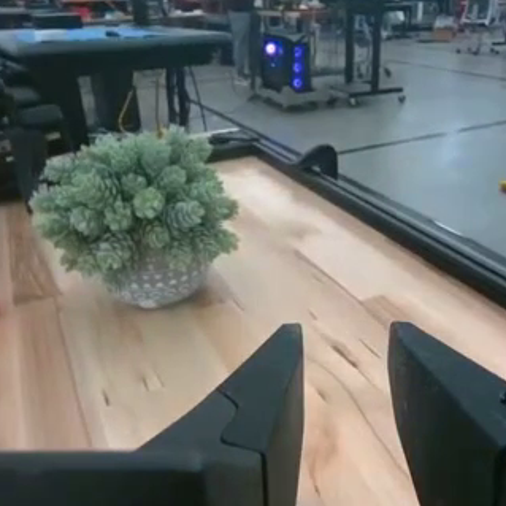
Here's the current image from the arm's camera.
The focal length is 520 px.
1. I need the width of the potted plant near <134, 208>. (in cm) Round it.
13 centimeters.
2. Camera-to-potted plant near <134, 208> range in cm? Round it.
35 centimeters.
